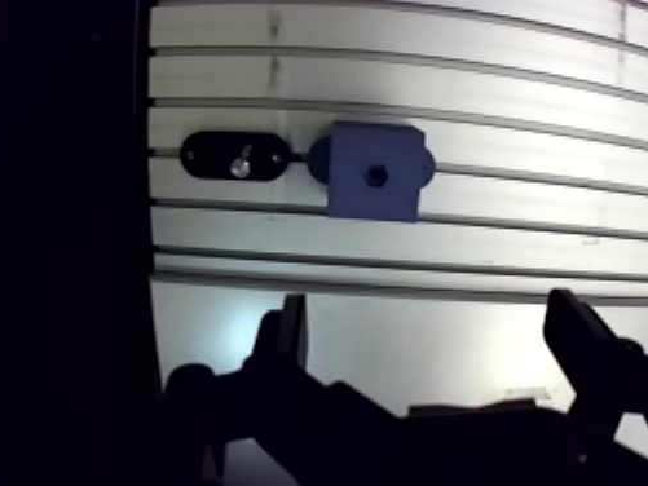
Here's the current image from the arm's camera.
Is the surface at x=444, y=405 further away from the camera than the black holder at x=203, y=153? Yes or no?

Yes.

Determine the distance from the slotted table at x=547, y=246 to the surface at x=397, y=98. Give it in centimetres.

That's roughly 21.6 cm.

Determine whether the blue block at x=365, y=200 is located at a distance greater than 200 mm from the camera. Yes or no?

Yes.

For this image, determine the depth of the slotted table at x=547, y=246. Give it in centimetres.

About 47.8 cm from the camera.

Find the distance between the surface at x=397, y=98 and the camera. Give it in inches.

Estimated at 17.3 in.

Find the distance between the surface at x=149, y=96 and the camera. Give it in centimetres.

Somewhere near 45.1 cm.

